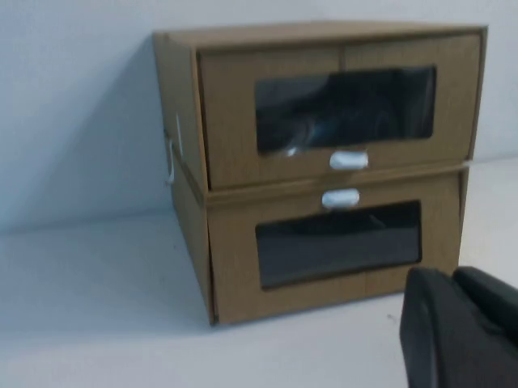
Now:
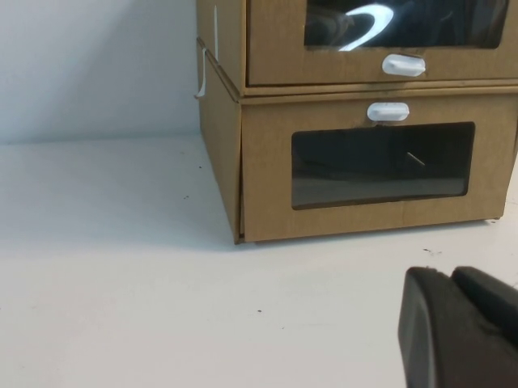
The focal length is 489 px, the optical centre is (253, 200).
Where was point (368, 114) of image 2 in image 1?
[323, 202]
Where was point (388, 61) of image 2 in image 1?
[334, 158]
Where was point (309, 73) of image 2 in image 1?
[265, 174]
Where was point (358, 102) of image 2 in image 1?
[312, 193]
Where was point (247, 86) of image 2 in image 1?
[210, 191]
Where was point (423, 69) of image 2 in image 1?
[366, 162]
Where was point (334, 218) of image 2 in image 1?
[302, 295]
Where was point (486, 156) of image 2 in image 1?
[434, 227]
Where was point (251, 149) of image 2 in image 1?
[219, 243]
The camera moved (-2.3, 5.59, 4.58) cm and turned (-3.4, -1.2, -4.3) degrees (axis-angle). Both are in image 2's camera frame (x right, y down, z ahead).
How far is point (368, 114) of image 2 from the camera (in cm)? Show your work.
In image 1: (323, 202)
Lens distortion: small
With the camera's turn undone = (323, 202) rotated by (3.4, 1.2, 4.3) degrees = (334, 179)
Parallax in y = 179 - 114 = 65 px
Pixels from centre = 179 - 200 = -21 px
Depth = (focal length * move down - pixels from centre * move ahead) / parallax = (489 * 5.59 - (-21) * 4.58) / 65 = (2733.51 - (-96.18)) / 65 = 2829.69 / 65 = 43.5 cm
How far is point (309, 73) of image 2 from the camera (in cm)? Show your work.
In image 1: (265, 174)
Lens distortion: small
With the camera's turn undone = (265, 174) rotated by (3.4, 1.2, 4.3) degrees = (278, 146)
Parallax in y = 146 - 73 = 73 px
Pixels from centre = 146 - 200 = -54 px
Depth = (focal length * move down - pixels from centre * move ahead) / parallax = (489 * 5.59 - (-54) * 4.58) / 73 = (2733.51 - (-247.32)) / 73 = 2980.83 / 73 = 40.8 cm
